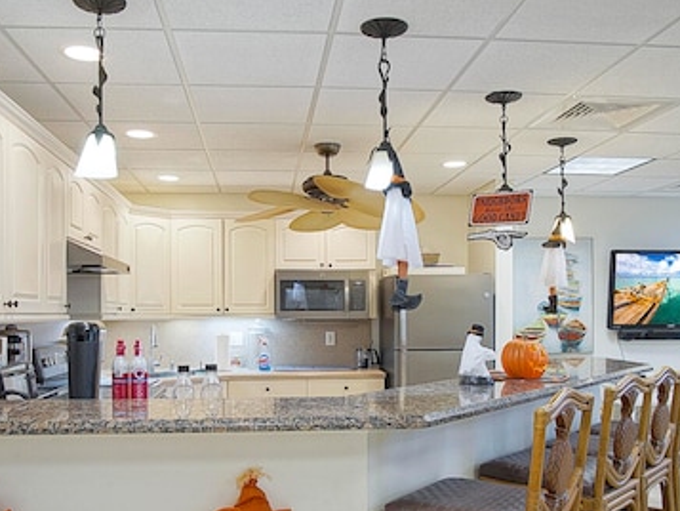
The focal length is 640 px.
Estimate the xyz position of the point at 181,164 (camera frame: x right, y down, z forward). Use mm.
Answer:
(-1157, -649, 4679)

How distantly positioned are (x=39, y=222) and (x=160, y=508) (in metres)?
1.64

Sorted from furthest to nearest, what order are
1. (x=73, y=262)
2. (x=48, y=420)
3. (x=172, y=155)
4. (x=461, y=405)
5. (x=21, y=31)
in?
(x=172, y=155), (x=73, y=262), (x=21, y=31), (x=461, y=405), (x=48, y=420)

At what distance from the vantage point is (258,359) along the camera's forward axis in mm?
5557

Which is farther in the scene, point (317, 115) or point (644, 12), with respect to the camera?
point (317, 115)

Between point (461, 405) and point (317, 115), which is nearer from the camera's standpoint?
point (461, 405)

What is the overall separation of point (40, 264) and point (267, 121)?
1.48 meters

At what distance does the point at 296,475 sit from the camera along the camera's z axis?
80.9 inches

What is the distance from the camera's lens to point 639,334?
605 centimetres

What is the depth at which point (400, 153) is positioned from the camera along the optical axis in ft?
14.6

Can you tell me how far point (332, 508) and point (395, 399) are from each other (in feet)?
1.47

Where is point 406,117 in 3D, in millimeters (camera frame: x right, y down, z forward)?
(362, -757, 3694)

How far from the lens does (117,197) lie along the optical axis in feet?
15.4

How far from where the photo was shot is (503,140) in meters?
3.91

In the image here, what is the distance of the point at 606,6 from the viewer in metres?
2.52

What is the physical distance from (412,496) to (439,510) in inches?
5.9

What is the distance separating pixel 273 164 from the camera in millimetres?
4748

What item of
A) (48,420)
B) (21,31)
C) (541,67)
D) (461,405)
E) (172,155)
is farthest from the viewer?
(172,155)

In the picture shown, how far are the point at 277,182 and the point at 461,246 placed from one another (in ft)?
5.90

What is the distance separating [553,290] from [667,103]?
123cm

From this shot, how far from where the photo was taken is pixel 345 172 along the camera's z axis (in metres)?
5.03

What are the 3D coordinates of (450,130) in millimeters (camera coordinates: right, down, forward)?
(651, -734, 3981)

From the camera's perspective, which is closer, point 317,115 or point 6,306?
point 6,306
